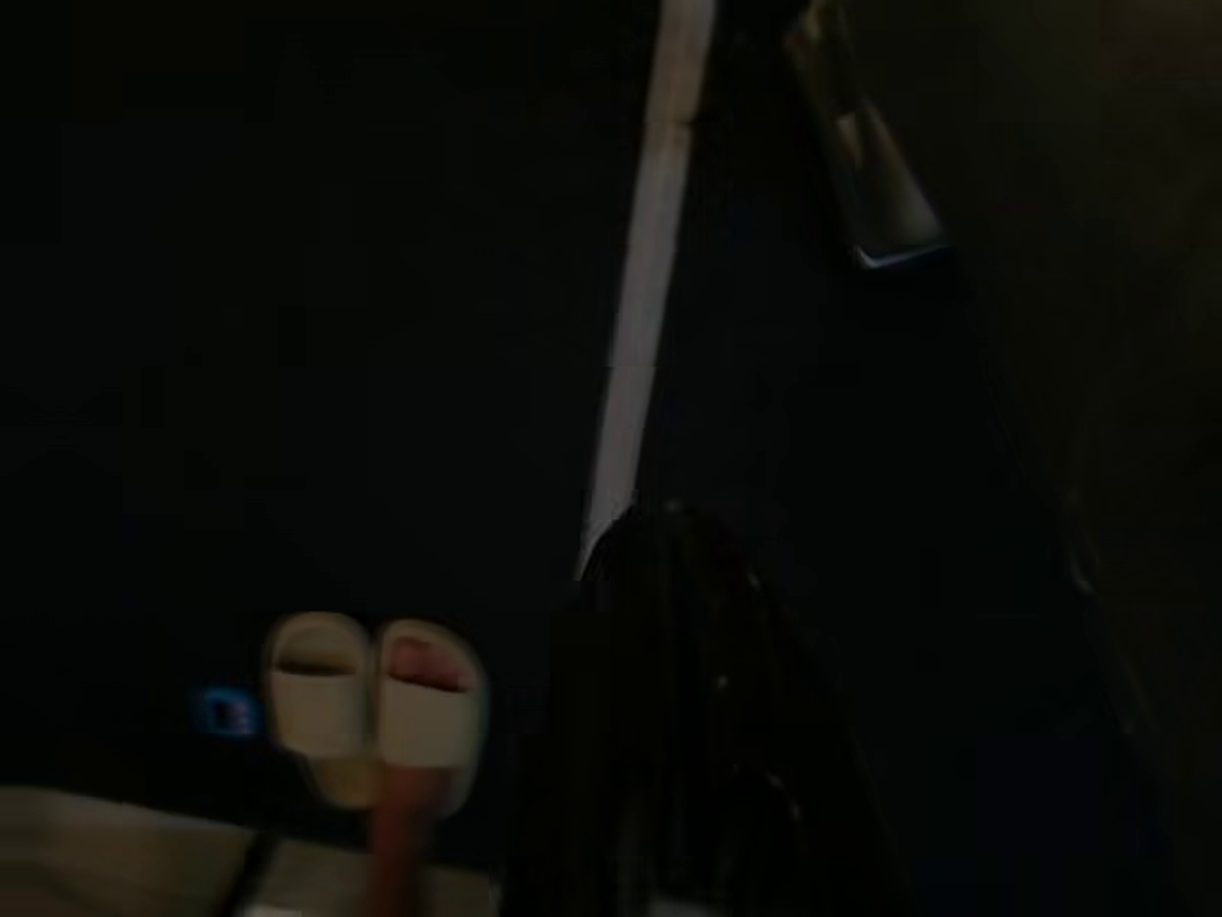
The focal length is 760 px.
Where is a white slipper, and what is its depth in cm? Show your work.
Location: (316, 648)
Opposite edges: (270, 712), (368, 708)
Size in the image = sqrt((368 - 270)^2 + (712 - 708)^2) = 98 px
Real size ≈ 9.5 cm
Distance = focal length * real size / size in the image = 760 * 9.5 / 98 = 73.7 cm
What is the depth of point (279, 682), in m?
0.69
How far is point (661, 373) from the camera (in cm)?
57.4
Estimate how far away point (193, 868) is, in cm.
82.2
